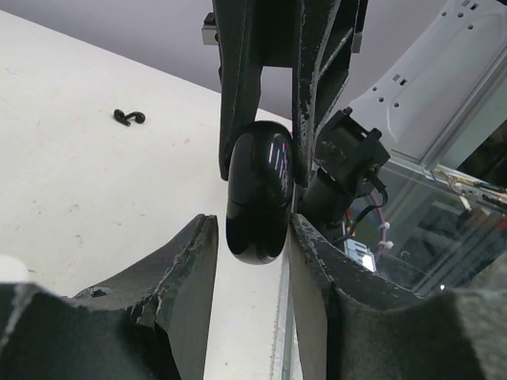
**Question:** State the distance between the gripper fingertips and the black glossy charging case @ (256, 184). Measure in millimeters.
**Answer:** Roughly 36 mm

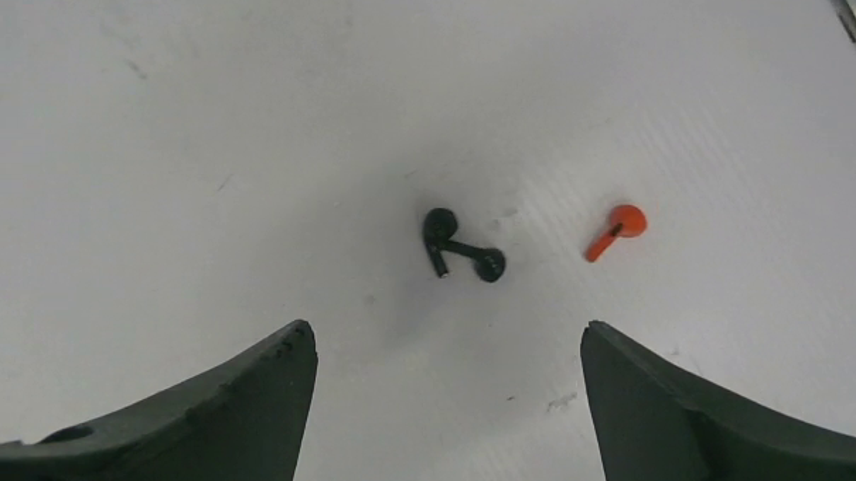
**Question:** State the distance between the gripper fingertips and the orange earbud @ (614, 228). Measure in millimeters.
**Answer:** Roughly 135 mm

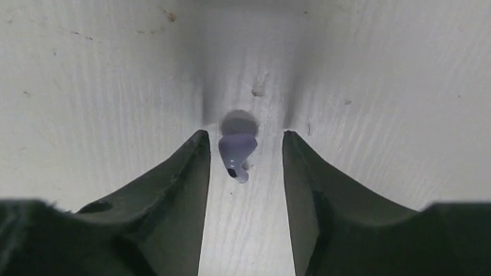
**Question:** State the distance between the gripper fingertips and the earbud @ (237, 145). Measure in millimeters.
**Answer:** Roughly 8 mm

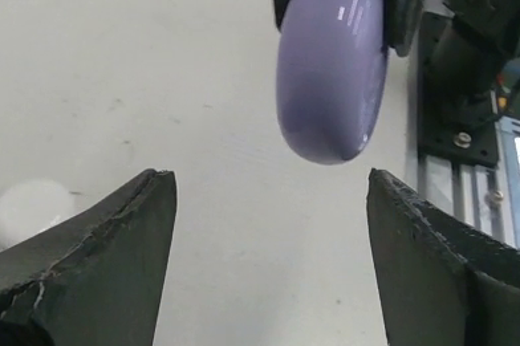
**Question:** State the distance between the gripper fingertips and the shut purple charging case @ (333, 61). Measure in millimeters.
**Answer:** Roughly 55 mm

